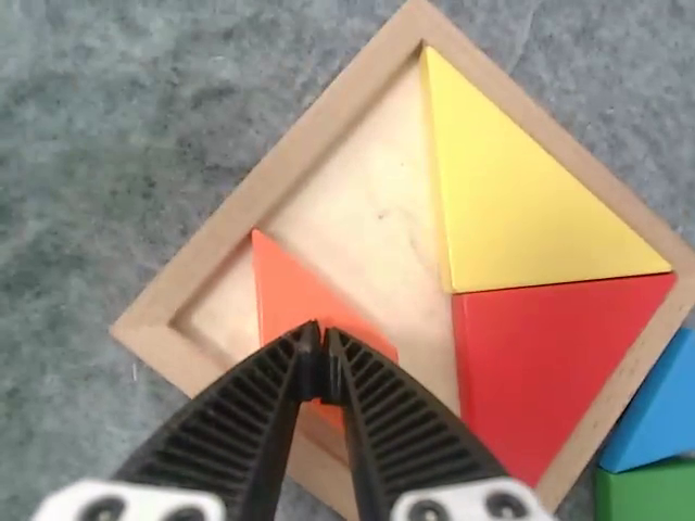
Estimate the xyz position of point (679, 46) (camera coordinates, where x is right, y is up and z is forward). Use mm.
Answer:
(113, 70, 164)

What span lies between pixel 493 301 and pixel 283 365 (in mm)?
63

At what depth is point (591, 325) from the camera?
14.3cm

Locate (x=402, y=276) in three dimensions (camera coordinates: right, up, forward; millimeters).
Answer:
(17, -6, 142)

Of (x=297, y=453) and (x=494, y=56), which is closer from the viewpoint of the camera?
(x=297, y=453)

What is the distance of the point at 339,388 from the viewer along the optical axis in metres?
0.114

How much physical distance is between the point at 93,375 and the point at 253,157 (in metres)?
0.071

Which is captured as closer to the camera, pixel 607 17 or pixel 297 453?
pixel 297 453

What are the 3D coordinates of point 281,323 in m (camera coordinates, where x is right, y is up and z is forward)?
(-0.017, -0.019, 0.135)

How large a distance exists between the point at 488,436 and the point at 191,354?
8.3 cm

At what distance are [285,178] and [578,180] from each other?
0.285 feet

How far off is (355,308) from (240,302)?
3.2 cm

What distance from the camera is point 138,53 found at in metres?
0.135

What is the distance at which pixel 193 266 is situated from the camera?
13.2 centimetres

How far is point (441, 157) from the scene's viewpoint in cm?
14.2

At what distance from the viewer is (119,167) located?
0.132 m

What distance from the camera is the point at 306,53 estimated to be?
0.142m

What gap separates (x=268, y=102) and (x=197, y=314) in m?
0.062

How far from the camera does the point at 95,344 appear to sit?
12.8cm

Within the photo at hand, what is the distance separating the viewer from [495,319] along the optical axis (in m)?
0.138

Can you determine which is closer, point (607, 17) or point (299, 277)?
point (299, 277)
